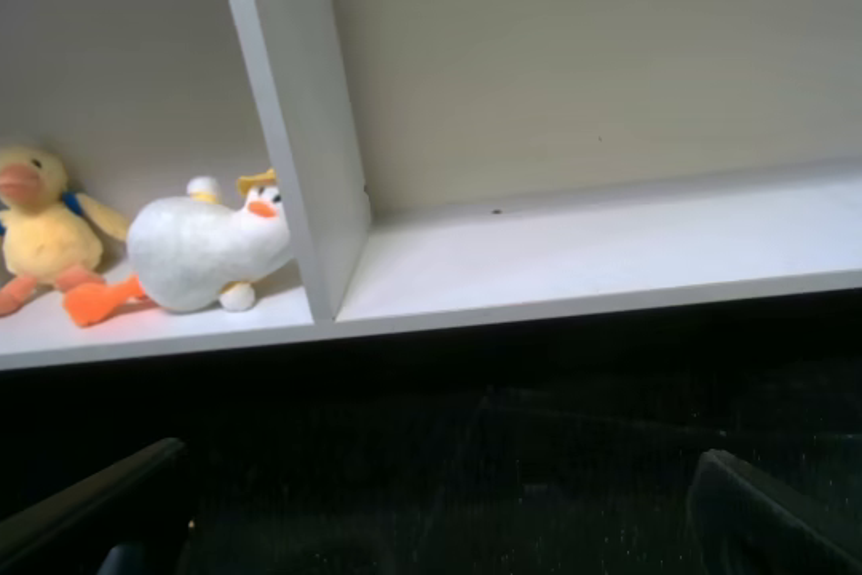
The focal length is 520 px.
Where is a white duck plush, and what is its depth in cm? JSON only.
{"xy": [206, 248], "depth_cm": 32.8}
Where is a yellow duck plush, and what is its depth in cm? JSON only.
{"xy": [42, 232], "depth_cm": 39.6}
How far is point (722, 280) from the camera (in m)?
0.303
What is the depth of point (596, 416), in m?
0.342
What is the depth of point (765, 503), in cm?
7.8
